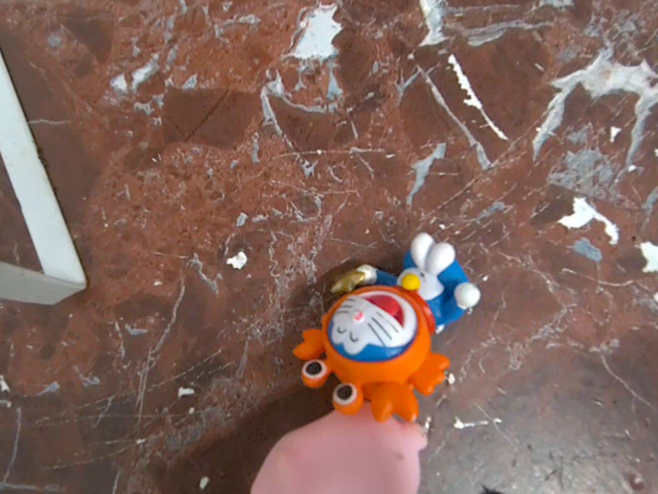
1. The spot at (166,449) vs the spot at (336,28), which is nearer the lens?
spot at (166,449)
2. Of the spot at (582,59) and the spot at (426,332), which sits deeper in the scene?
spot at (582,59)
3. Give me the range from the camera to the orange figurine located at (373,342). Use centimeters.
12.5
